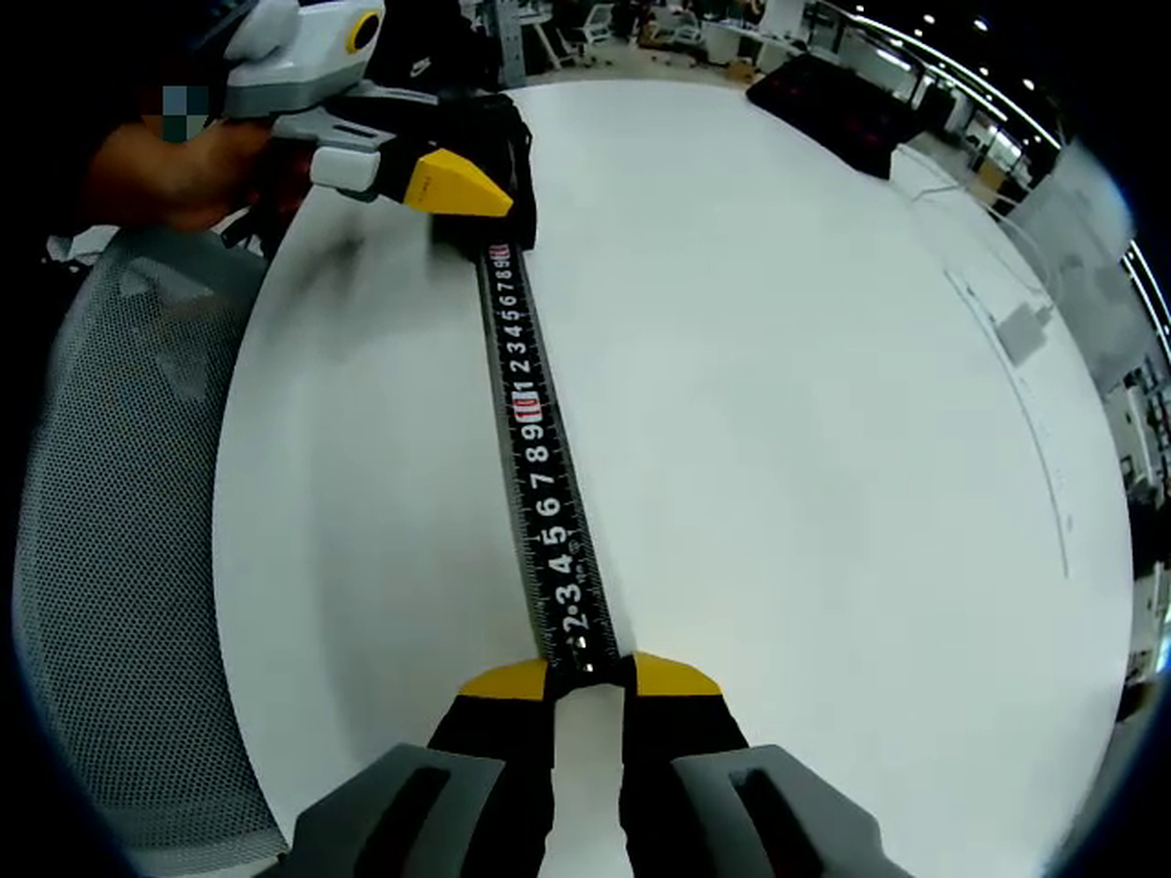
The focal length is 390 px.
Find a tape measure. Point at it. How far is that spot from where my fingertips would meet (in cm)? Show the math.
Where the fingertips would meet: at (600, 642), depth ≈ 12.5 cm
Tape measure: at (555, 547), depth ≈ 11.8 cm
Ahead = object depth − fingertip depth = 11.8 − 12.5 = -0.7 cm
Right of the fingertips ≈ -1.4 cm
Down from the fingertips ≈ -3.6 cm
Distance = √(ahead² + right² + down²) = √((-0.7)² + (-1.4)² + (-3.6)²) = 3.9 cm
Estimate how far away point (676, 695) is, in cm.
7.9
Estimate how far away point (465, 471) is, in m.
0.149
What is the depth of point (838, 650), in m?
0.118
